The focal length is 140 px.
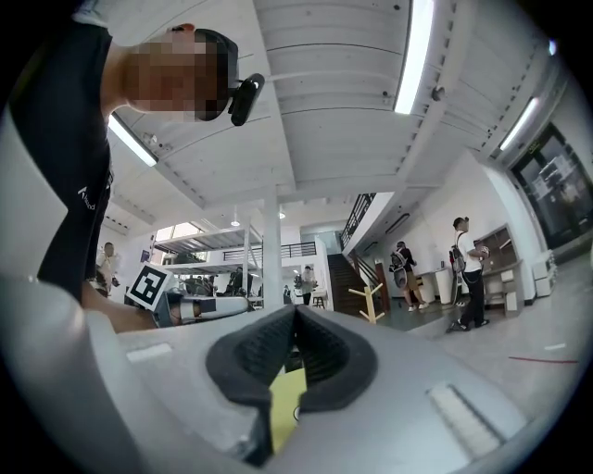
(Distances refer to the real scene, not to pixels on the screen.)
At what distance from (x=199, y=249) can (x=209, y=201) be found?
42.01 inches

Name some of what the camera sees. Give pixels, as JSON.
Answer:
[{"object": "yellow table", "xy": [284, 400]}]

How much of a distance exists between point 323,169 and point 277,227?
50.99 inches

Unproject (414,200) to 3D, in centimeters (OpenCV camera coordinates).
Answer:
(321.8, -99.6, 311.8)

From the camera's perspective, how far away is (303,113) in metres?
1.398

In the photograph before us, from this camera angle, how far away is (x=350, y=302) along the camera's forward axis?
3879mm

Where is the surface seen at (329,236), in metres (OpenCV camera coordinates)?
(1.915, -0.003, 8.245)

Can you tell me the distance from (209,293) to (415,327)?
10.914ft

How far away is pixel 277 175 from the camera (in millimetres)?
2351

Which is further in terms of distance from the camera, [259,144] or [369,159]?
[369,159]

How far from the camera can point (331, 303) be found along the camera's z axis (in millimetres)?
3519

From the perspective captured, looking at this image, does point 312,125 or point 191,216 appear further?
point 191,216

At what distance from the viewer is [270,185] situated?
8.373 feet

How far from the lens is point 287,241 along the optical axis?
7869mm

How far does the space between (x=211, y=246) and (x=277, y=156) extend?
1.893 m

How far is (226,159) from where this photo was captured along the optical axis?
6.236 ft

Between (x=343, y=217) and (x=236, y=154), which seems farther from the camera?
(x=343, y=217)

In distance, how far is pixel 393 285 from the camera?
183.34 inches
